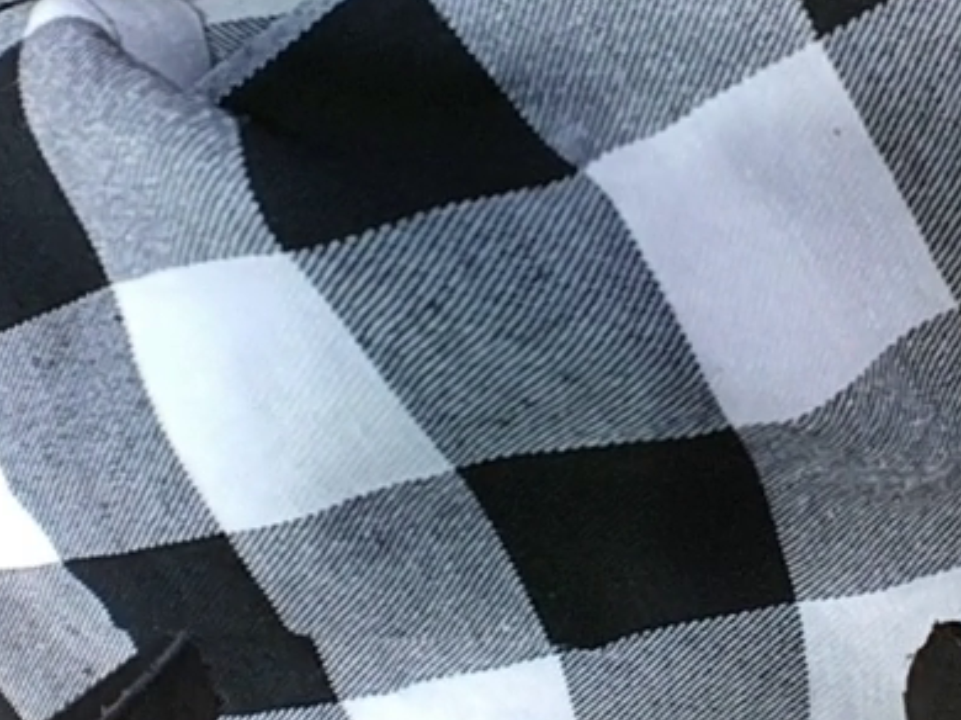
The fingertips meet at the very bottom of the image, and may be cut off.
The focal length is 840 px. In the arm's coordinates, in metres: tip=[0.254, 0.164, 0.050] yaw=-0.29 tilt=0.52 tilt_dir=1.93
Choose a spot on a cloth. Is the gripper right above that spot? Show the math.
Cloth: at (543, 287)
Spot straight below the gripper: (607, 624)
Offset right in the picture ≈ -0.004 m
Offset up in the picture ≈ 0.049 m
Picture right, in the arm's axes = (cos(yaw), sin(yaw)) = (cos(-0.29), sin(-0.29)) = (0.958, -0.286)
Picture up, in the arm's axes = (-sin(yaw), cos(yaw)) = (0.286, 0.958)
Move = offset right × picture right + offset up × picture up = -0.004 × (0.958, -0.286) + 0.049 × (0.286, 0.958) = (0.010, 0.048) m
New position = tip + move = (0.254, 0.164) + (0.010, 0.048) = (0.264, 0.212) m
Length of the move = √(0.010² + 0.048²) = 0.049 m
Lined up (within 0.02 m)? 0.049 ≥ 0.02, so no
